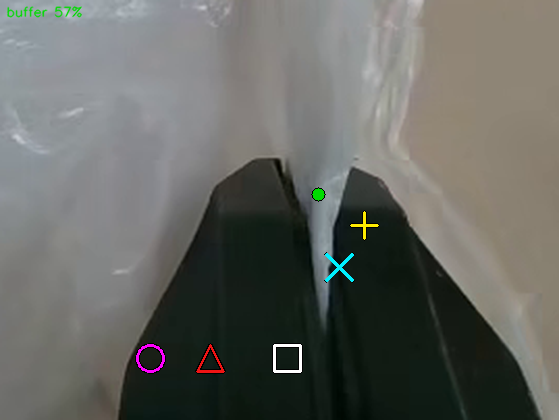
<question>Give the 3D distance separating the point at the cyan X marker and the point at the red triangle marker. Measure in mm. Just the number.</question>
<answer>14</answer>
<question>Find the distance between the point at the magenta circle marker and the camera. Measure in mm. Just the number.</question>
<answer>66</answer>
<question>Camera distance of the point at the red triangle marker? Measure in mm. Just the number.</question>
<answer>63</answer>
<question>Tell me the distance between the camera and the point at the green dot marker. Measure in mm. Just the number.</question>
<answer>76</answer>
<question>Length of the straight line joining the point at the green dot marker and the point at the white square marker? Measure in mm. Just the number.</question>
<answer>18</answer>
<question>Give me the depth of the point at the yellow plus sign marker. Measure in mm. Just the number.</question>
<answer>73</answer>
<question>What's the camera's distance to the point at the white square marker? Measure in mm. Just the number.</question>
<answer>63</answer>
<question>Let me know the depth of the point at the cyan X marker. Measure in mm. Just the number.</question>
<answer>70</answer>
